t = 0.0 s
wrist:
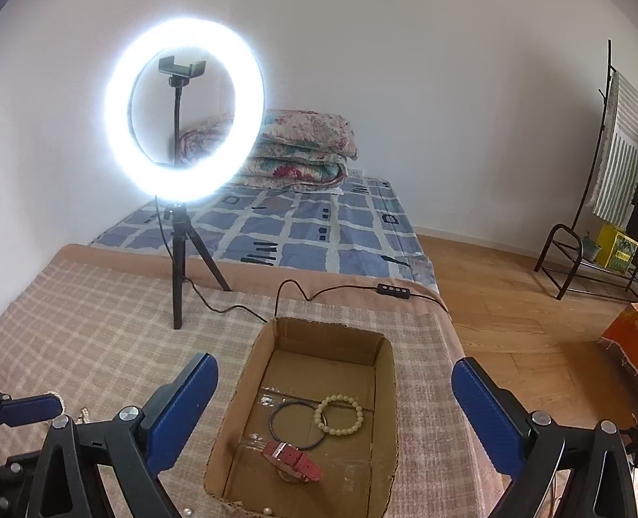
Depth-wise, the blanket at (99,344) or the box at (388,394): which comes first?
The box

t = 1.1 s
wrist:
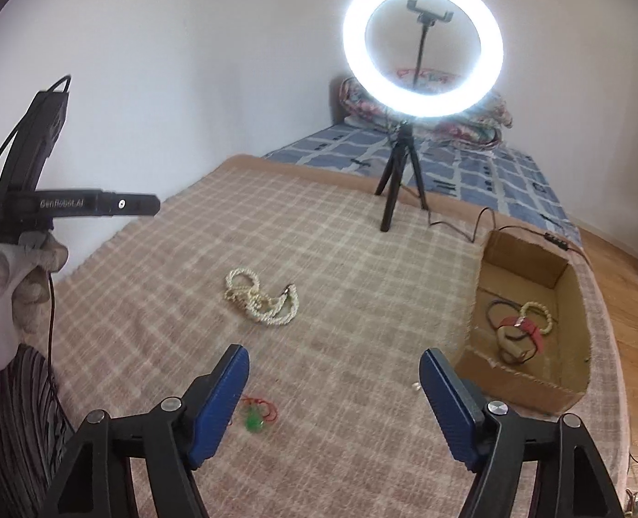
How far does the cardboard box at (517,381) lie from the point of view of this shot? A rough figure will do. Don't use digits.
Twenty-one centimetres

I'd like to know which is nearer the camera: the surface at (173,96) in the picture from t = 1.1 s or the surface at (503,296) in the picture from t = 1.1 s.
The surface at (503,296) in the picture from t = 1.1 s

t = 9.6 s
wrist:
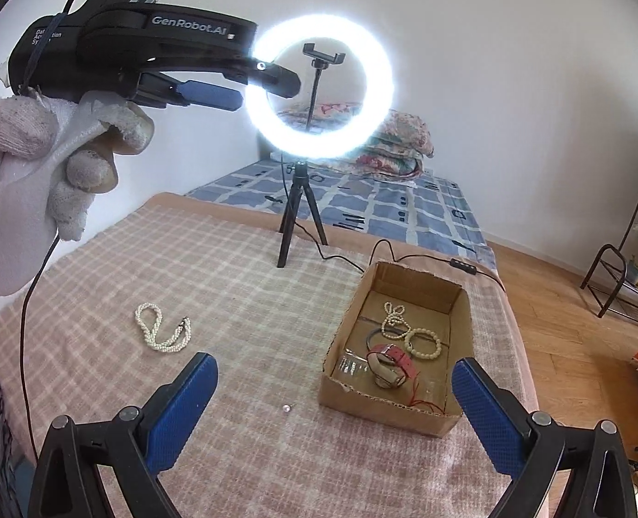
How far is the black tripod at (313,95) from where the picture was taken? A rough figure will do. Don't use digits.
Forty-three centimetres

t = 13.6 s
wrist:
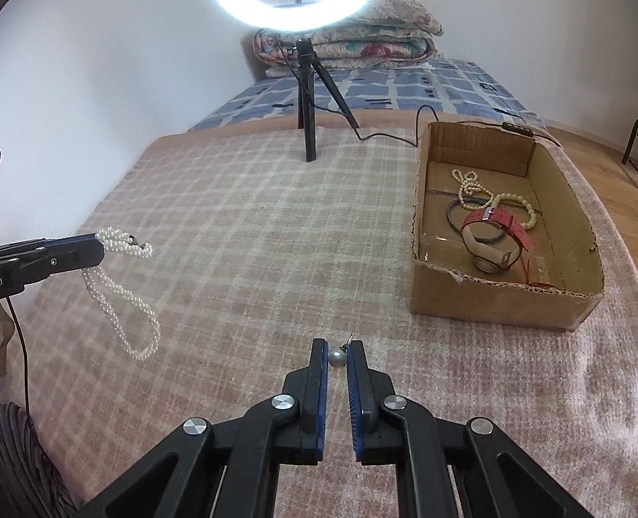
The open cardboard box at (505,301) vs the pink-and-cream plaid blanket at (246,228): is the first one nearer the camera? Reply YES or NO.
YES

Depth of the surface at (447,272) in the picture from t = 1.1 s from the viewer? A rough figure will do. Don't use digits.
Forty-one centimetres

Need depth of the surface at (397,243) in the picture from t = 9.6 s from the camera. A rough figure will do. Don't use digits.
Sixty-eight centimetres

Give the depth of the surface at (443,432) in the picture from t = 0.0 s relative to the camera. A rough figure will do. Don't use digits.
Twenty-nine centimetres

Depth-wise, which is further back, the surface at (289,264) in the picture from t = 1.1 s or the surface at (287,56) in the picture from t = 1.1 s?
The surface at (287,56) in the picture from t = 1.1 s

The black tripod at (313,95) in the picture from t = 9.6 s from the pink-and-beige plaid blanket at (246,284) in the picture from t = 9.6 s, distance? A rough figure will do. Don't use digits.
Thirty-five centimetres

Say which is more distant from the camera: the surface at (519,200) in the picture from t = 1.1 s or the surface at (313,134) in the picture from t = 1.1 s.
The surface at (313,134) in the picture from t = 1.1 s

